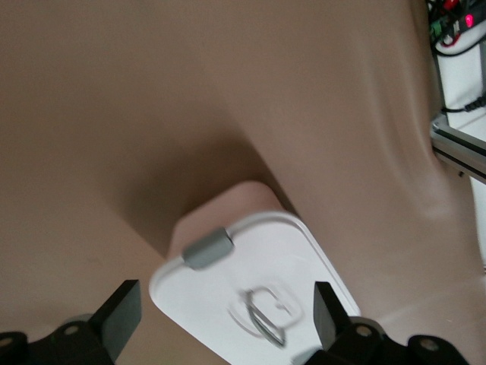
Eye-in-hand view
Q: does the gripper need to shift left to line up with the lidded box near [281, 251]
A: No
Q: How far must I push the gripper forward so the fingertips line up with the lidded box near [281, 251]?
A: Roughly 8.8 in
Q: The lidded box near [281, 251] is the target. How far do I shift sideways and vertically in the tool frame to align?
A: 2.3 in to the right; 1.8 in down
